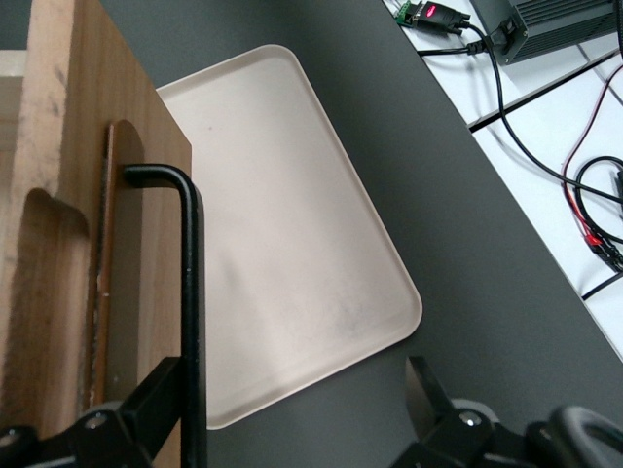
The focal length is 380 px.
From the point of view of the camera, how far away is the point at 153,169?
0.152 meters

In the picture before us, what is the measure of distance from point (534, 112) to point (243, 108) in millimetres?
372

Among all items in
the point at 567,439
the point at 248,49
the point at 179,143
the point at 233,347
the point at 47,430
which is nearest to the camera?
the point at 567,439

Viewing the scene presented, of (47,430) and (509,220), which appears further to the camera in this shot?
(509,220)

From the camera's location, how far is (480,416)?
0.094 metres

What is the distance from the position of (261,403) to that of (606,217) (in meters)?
0.458

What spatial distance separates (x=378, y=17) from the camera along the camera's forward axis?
18.90 inches

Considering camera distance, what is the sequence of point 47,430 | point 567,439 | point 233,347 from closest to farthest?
point 567,439 < point 47,430 < point 233,347

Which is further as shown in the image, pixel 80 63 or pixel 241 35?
pixel 241 35

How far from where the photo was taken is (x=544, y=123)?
1.567ft

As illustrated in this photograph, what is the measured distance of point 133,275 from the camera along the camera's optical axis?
0.503ft

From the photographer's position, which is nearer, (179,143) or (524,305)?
(179,143)

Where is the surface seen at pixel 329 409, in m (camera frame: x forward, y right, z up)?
(0.386, 0.014, -0.181)

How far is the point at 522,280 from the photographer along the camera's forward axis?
0.411 meters

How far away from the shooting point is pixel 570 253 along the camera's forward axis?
1.430ft

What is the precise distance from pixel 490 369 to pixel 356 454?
164mm

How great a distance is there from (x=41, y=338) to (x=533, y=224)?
1.577 ft

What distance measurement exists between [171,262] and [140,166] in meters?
0.068

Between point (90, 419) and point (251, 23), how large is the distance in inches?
19.59

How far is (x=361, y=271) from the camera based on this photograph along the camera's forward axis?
0.415m

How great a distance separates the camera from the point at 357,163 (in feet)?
1.442

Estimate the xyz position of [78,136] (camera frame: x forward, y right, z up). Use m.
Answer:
(0.121, -0.078, 0.032)

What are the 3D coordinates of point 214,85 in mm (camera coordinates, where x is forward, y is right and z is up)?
(460, -125, 184)
